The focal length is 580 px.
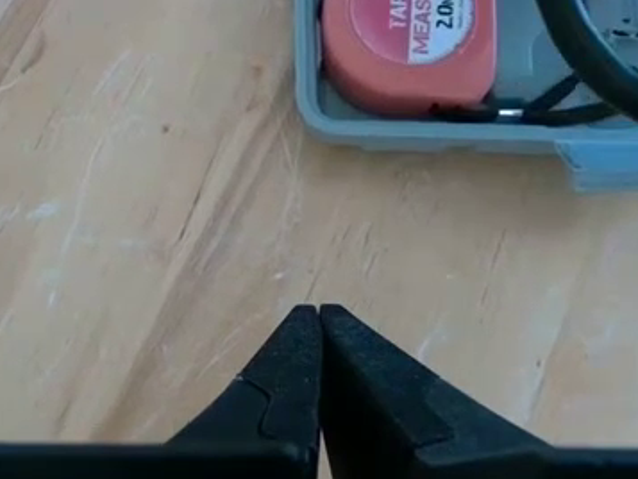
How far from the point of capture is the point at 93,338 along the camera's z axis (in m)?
0.19

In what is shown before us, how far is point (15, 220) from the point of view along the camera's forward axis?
0.20 m

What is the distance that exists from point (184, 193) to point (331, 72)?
68 mm

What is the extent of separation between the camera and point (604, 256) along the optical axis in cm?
21.9

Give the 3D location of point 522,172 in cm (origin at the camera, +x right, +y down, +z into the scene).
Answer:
(7.4, -2.5, 22.2)

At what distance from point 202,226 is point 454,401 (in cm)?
14.8

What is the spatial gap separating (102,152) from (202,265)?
5.6 cm

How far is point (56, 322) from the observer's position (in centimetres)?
19.2

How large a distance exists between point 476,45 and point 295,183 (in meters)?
0.08

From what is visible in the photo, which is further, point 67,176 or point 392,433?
point 67,176

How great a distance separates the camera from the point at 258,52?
0.22 meters

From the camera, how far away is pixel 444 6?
0.21 m

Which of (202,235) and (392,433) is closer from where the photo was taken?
(392,433)

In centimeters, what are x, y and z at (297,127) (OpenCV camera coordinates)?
(-0.9, -4.2, 21.6)

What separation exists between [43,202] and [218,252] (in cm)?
6.7

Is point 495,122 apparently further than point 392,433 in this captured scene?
Yes

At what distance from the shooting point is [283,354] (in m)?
0.08

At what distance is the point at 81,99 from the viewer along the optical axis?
209 mm

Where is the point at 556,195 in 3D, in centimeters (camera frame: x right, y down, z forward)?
(8.6, -1.6, 22.2)

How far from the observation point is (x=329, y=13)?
203mm

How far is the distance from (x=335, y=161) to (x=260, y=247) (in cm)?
4.2
